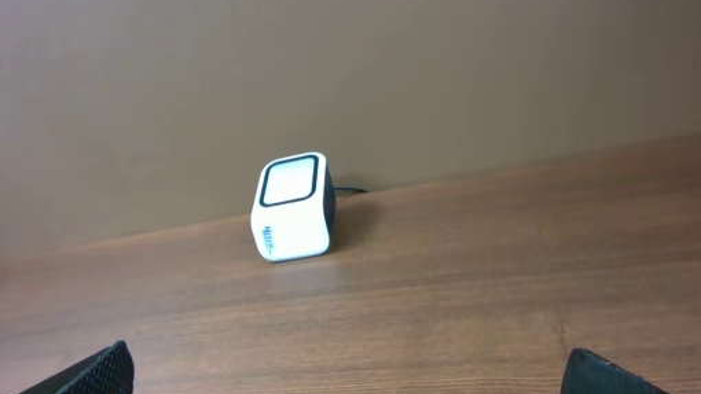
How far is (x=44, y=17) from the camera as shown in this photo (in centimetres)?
59.1

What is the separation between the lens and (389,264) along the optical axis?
46.5cm

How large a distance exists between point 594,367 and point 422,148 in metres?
0.533

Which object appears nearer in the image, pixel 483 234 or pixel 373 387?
pixel 373 387

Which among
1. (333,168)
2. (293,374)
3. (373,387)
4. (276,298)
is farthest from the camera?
(333,168)

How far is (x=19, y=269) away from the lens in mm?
735

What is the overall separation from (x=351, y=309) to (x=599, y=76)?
1.333ft

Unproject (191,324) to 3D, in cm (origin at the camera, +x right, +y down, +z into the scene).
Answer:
(-16.5, 13.3, 45.9)

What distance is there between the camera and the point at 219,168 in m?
0.660

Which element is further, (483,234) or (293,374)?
(483,234)

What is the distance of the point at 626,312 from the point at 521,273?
0.291ft

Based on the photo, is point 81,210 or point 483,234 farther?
point 81,210

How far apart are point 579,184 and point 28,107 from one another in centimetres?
76.4

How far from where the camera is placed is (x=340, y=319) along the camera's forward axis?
404mm

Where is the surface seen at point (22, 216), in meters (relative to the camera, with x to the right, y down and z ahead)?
(-0.561, 0.033, 0.753)

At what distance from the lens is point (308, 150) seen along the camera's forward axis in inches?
24.73

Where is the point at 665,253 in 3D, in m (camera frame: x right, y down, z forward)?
(0.264, 0.047, 0.370)

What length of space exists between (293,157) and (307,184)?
0.211ft

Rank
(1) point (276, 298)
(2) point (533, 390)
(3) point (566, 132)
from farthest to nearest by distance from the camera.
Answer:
(3) point (566, 132) > (1) point (276, 298) > (2) point (533, 390)

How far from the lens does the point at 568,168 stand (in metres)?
0.551

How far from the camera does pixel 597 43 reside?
517 mm

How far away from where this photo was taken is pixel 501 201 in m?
0.521

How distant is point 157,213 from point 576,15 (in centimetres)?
64.5
